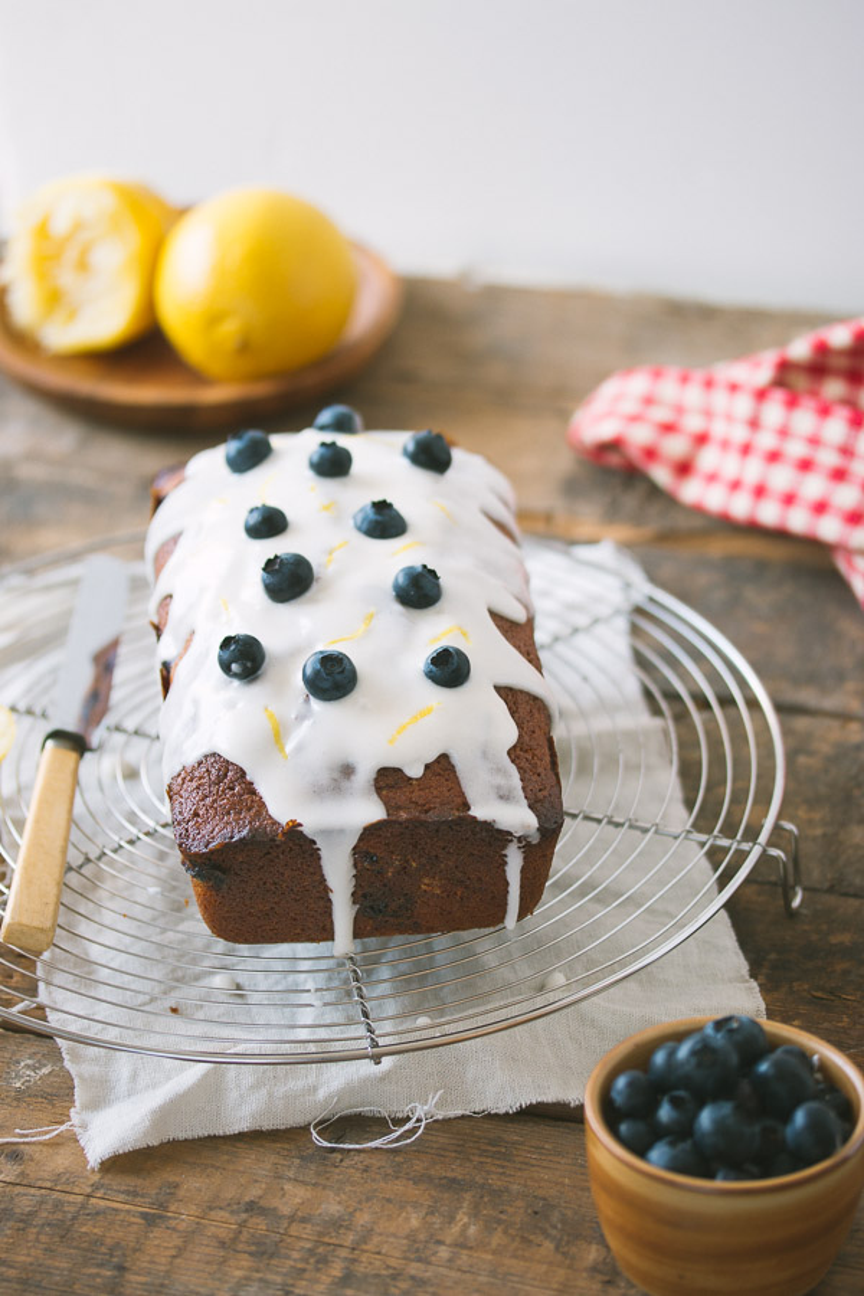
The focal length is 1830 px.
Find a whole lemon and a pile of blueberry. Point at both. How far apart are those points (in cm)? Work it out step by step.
Whole lemon: at (254, 284), depth ≈ 74.7 cm
Pile of blueberry: at (727, 1106), depth ≈ 44.5 cm
Offset across the image ≈ 29.8 cm
Depth offset = 74.7 − 44.5 = 30.2 cm
Total distance = √(offset across the image² + depth offset²) = √(29.8² + 30.2²) = 42.4 cm
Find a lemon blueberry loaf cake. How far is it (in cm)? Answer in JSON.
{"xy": [350, 687], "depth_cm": 52.1}
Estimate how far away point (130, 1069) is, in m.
0.521
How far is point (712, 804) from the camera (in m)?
0.605
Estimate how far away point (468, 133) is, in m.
0.923
